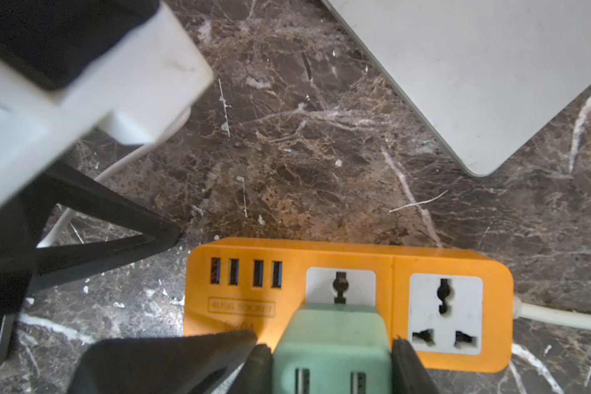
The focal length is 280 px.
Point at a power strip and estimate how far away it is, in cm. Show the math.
Position in the image: (439, 294)
Edge pixels: (185, 295), (512, 313)
Span in the image = √((512 - 185)² + (313 - 295)²) = 327 px
Physical span ≈ 15.8 cm
Depth = focal length · physical span / span in the image = 280 · 15.8 / 327 = 13.5 cm
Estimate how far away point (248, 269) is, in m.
0.139
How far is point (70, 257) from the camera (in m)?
0.137
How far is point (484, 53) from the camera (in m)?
0.153
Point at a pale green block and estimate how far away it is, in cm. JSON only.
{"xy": [334, 341], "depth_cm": 9.3}
